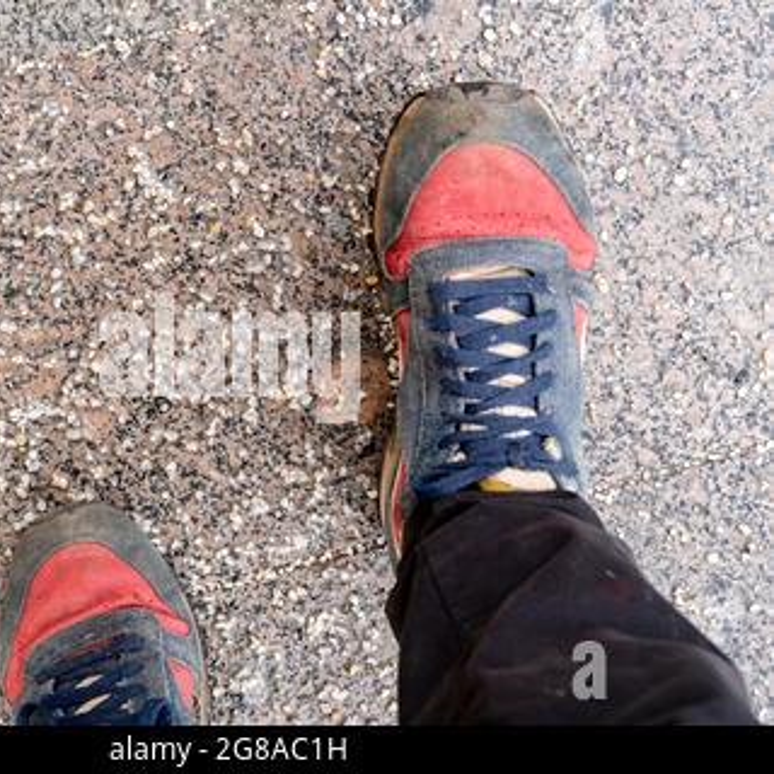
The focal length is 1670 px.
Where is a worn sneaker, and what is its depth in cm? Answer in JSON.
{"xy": [482, 296], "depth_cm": 80.3}
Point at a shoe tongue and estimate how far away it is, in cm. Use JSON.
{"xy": [506, 380], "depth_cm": 80.1}
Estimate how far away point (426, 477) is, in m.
0.794
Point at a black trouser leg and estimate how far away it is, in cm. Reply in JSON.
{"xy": [533, 622], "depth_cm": 69.8}
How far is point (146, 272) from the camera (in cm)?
83.1
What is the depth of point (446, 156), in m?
0.809
